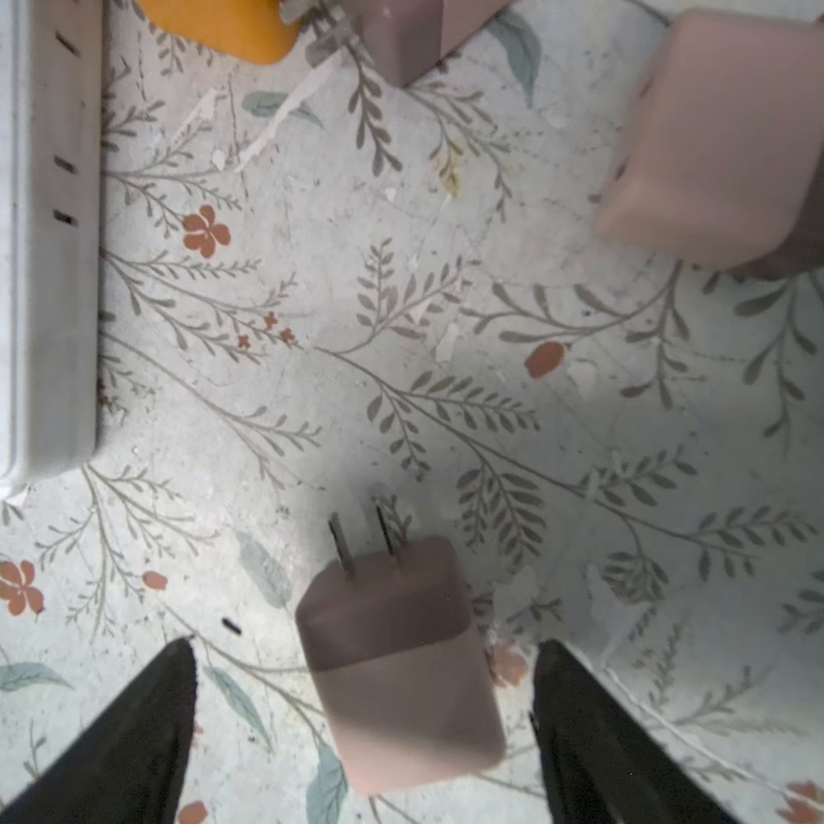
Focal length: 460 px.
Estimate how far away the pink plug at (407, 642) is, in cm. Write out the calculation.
Physical span ≈ 4.1 cm
Opposite edges: (310, 675), (474, 621)
Span in the image = √((474 − 310)² + (675 − 621)²) = 173 px
Depth = focal length × physical span ÷ span in the image = 460 × 4.1 ÷ 173 = 10.9 cm
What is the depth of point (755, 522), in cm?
12.0
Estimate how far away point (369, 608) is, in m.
0.109
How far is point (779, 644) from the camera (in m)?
0.121
